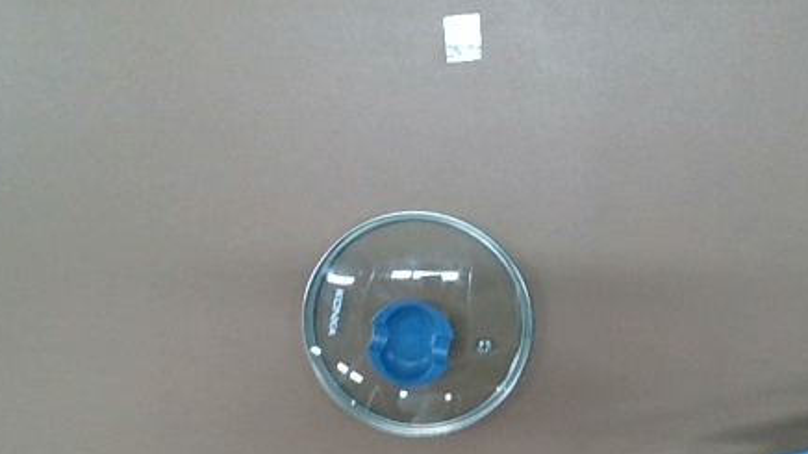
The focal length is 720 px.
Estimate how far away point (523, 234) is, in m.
0.52
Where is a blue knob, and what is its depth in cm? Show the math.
Location: (414, 332)
Opposite edges: (404, 385), (417, 300)
Size in the image = √((417 - 404)² + (385 - 300)²) = 86 px
True size ≈ 6.0 cm
Distance = focal length × true size / size in the image = 720 × 6.0 / 86 = 50.2 cm
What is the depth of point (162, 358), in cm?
56.3
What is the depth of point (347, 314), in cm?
54.1
